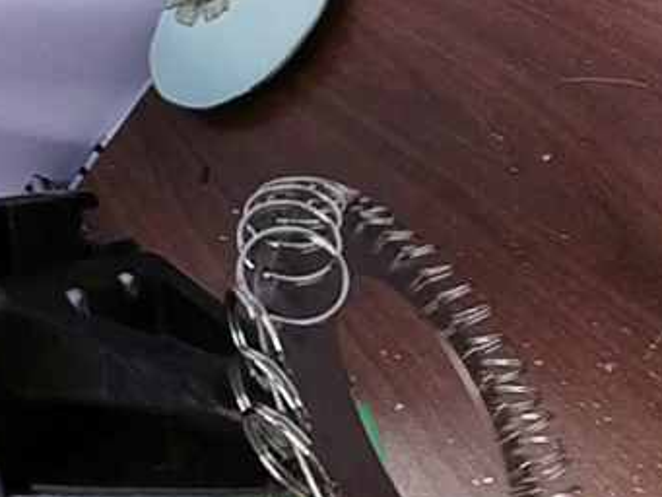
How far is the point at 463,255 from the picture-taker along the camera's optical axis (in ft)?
1.283

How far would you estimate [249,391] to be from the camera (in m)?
0.130

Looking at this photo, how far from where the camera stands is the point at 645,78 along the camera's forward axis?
360mm

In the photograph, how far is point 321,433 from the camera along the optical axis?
12.2 cm

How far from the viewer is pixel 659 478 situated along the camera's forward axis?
0.971ft

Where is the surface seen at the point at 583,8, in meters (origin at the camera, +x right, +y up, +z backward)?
(0.166, 0.158, -0.393)

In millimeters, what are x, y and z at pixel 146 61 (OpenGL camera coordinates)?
(-198, 199, -666)

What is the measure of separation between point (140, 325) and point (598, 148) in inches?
11.66

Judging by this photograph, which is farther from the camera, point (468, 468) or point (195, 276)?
point (195, 276)

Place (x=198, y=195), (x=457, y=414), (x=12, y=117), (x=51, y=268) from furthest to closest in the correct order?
(x=12, y=117)
(x=198, y=195)
(x=457, y=414)
(x=51, y=268)

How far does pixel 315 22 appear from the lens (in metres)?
0.487

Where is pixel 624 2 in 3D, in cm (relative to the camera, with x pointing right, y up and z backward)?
(19.0, 16.0, -38.0)

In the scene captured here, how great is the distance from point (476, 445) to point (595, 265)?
0.397ft

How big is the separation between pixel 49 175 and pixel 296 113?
341 mm

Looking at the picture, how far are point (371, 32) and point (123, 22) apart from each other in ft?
0.951

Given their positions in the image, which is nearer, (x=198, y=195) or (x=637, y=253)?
(x=637, y=253)

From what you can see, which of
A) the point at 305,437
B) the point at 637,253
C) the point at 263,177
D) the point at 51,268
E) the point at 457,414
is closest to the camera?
the point at 305,437

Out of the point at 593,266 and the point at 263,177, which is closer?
the point at 593,266

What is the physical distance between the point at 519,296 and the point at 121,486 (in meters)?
0.277

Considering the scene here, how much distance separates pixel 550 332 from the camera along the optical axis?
0.351 m

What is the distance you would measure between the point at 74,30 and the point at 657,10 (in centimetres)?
52.3

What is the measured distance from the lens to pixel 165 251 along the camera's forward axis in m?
0.527

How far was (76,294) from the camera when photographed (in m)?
0.153
